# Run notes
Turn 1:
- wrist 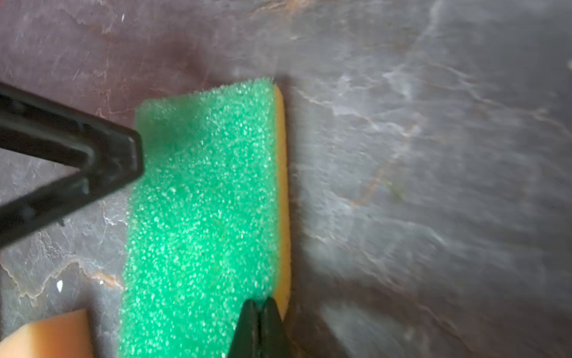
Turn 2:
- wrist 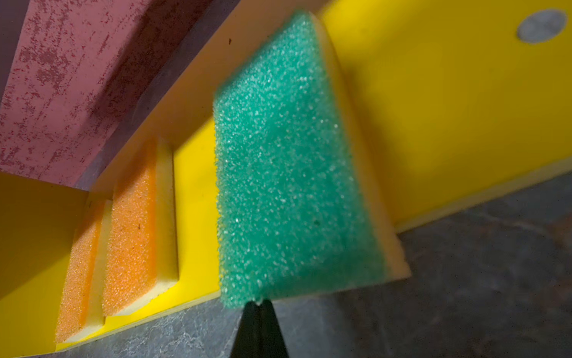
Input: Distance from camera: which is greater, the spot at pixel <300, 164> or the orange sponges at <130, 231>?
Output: The orange sponges at <130, 231>
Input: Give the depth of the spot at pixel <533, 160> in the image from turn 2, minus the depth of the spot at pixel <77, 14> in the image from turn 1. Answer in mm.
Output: -123 mm
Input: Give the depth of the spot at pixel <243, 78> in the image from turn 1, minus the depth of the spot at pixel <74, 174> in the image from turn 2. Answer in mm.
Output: -392 mm
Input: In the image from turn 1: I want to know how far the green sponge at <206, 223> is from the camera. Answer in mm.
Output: 105 mm
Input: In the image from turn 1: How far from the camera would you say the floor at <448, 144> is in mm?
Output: 103 mm
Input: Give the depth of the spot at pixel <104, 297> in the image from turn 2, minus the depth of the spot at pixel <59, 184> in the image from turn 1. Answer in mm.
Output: 115 mm
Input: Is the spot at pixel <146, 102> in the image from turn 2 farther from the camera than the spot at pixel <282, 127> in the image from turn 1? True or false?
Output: True
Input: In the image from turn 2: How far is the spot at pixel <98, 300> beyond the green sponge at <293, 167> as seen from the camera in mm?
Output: 116 mm
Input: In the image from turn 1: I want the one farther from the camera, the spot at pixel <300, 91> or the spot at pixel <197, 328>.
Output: The spot at pixel <300, 91>
